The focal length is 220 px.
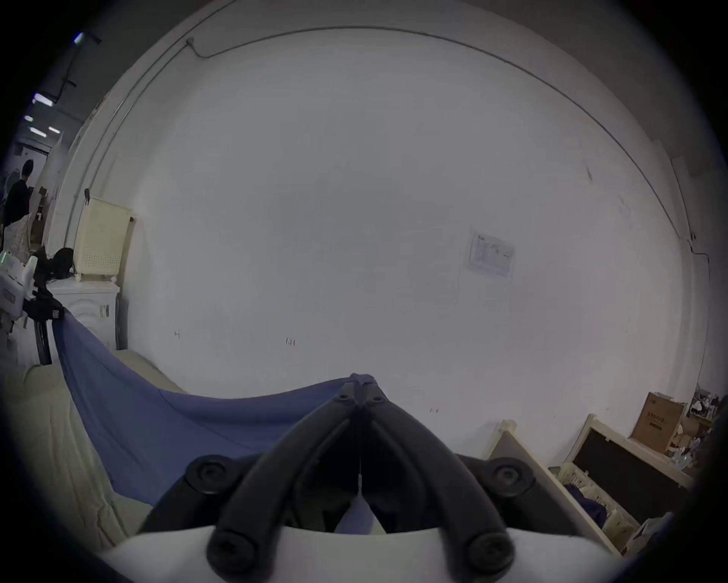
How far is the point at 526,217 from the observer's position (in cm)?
71.6

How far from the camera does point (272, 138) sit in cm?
78.5

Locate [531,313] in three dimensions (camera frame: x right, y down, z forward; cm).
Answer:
(68.8, 8.8, 71.5)

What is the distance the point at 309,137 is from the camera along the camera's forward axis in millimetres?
773

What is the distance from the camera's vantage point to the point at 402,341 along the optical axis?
747mm

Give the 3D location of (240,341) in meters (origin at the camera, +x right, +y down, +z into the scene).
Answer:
(-0.512, 0.205, 0.781)

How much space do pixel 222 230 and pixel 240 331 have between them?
17.61 inches

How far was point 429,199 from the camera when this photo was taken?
2.441 ft

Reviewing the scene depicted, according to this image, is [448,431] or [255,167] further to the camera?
[255,167]

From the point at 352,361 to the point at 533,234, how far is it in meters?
0.910

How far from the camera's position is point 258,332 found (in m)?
0.777

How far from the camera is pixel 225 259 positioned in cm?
79.1

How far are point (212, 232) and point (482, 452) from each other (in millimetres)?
1572

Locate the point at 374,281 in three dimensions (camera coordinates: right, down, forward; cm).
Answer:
(3.6, -3.9, 75.4)

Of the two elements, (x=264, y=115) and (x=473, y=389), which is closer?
(x=473, y=389)

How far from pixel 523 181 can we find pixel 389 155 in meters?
0.617

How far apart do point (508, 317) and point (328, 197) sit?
0.844 m

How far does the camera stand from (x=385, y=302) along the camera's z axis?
75.1cm

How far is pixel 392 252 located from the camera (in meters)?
0.752

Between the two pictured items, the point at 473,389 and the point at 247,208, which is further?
the point at 247,208

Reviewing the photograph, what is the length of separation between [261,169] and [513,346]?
1.306 m
